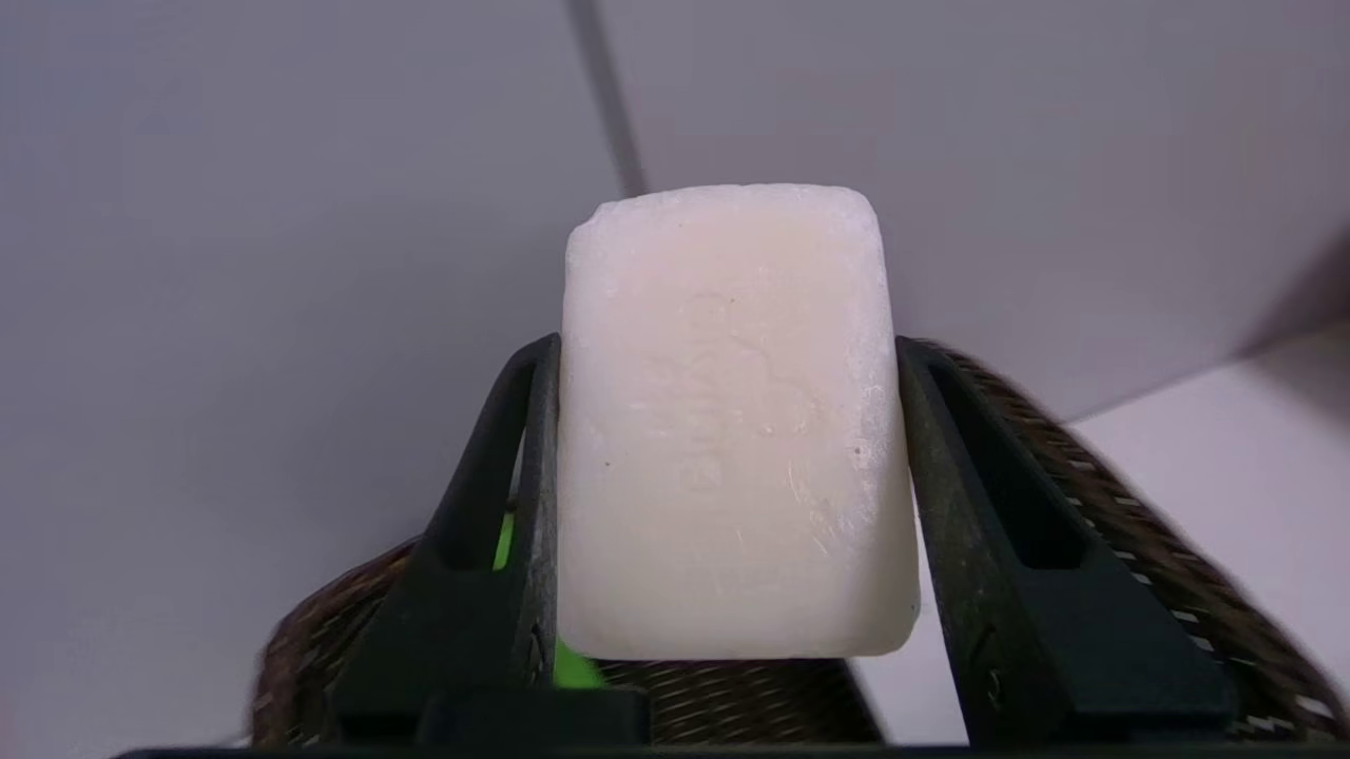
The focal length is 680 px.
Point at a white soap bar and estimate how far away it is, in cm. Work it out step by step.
Pixel: (738, 557)
Endpoints: (738, 187), (738, 658)
Size in the image = 658 − 187 = 471 px
Actual size ≈ 7.4 cm
Distance from the camera = focal length × actual size ÷ size in the image = 680 × 7.4 ÷ 471 = 10.7 cm
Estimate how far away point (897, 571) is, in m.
0.10
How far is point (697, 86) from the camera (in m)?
0.21
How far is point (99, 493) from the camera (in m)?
0.24
